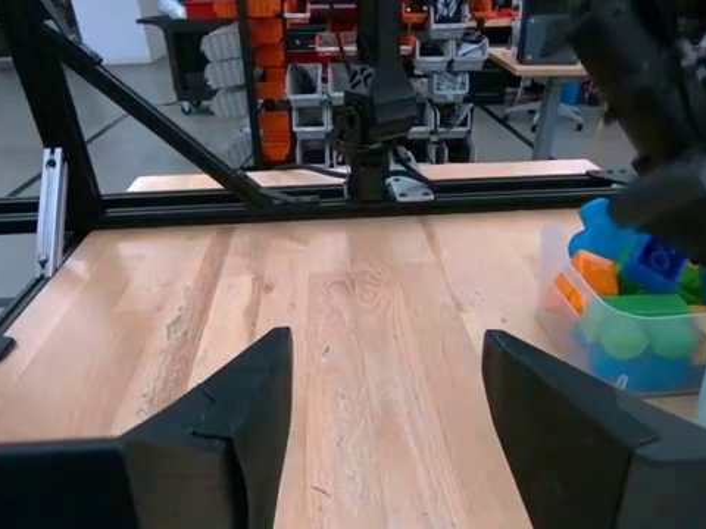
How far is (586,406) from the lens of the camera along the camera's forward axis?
0.227ft

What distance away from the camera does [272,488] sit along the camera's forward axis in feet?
0.274

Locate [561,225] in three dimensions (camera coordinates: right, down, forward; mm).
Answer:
(255, -48, 583)

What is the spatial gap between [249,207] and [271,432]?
1.787 ft

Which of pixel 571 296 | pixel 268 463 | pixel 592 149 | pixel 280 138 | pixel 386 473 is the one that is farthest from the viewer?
pixel 592 149

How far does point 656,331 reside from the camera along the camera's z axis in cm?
32.1

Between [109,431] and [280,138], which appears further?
[280,138]

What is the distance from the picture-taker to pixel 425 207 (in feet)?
2.012

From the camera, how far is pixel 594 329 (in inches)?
13.29

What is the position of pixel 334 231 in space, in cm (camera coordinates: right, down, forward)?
(-2.3, -4.0, 58.0)

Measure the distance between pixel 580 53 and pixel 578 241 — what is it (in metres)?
0.156

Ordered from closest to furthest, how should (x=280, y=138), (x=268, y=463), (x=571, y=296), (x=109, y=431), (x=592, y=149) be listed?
(x=268, y=463), (x=109, y=431), (x=571, y=296), (x=280, y=138), (x=592, y=149)

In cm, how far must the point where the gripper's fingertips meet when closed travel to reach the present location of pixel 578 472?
4.8

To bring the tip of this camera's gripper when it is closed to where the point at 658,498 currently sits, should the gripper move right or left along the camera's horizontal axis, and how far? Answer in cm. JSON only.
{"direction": "right", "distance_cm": 2.6}

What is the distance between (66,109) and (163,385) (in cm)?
35.5

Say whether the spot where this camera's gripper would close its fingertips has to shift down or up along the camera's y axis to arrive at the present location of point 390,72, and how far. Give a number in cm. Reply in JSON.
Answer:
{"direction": "up", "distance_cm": 23.3}

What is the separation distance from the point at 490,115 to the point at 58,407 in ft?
12.804

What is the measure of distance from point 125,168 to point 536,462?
3227 mm

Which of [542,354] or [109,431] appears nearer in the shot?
[542,354]

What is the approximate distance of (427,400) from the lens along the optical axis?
1.147ft

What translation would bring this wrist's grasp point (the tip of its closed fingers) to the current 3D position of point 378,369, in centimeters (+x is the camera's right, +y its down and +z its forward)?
(1.1, 6.5, 27.0)

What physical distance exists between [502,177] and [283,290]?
373mm

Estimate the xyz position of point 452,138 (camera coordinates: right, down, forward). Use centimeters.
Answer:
(46.2, -58.7, 222.2)

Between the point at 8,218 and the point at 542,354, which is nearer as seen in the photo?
the point at 542,354

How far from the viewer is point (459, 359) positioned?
388 mm

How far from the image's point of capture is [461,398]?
351 millimetres

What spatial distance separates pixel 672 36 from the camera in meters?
0.296
